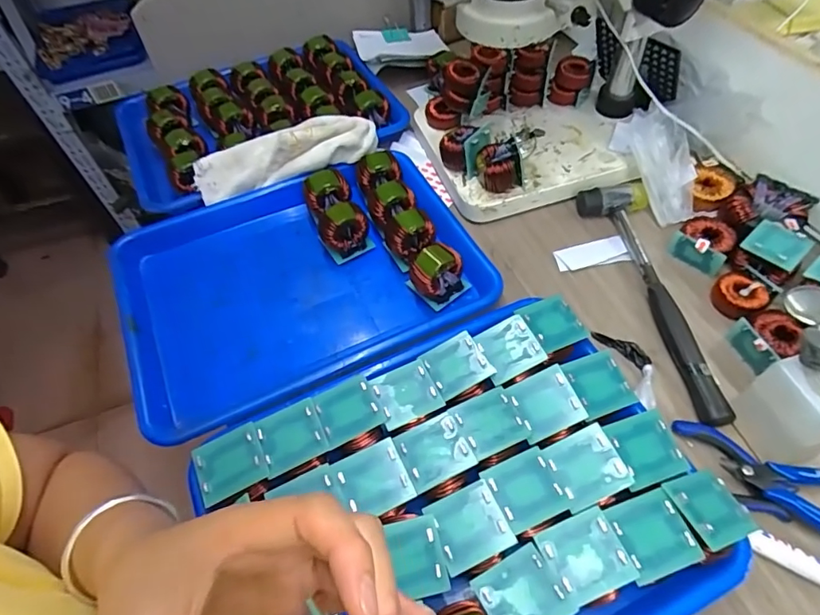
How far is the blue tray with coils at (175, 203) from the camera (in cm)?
63.8
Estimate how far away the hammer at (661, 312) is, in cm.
46.6
